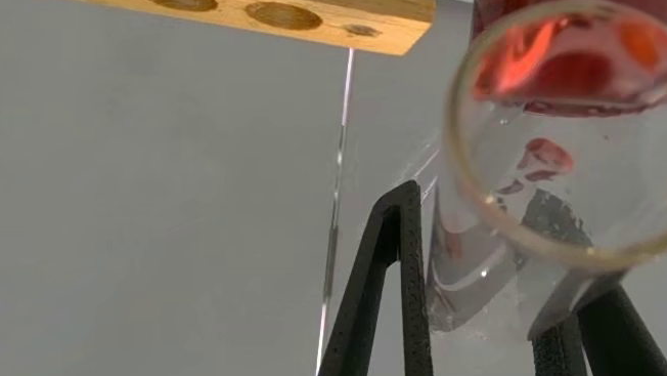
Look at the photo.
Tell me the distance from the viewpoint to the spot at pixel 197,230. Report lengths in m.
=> 0.405 metres
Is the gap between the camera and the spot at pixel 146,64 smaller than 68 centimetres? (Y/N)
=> Y
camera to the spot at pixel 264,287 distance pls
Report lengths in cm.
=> 41.2 centimetres
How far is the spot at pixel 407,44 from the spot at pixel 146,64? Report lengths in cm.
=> 23.2 centimetres
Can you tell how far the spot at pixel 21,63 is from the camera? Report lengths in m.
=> 0.389 metres
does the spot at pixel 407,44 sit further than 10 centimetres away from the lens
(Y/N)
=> Y
